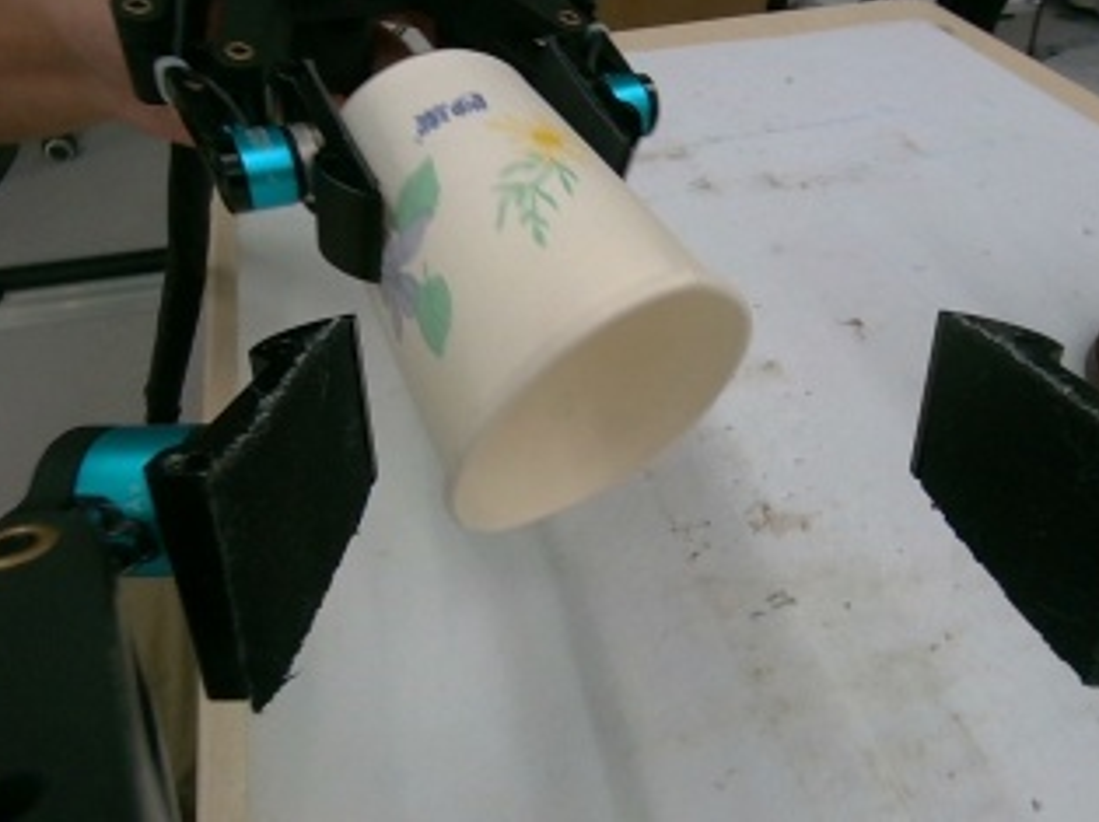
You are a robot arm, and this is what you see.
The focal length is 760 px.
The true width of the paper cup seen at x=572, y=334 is 51 millimeters.
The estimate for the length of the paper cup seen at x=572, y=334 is 90 millimeters.
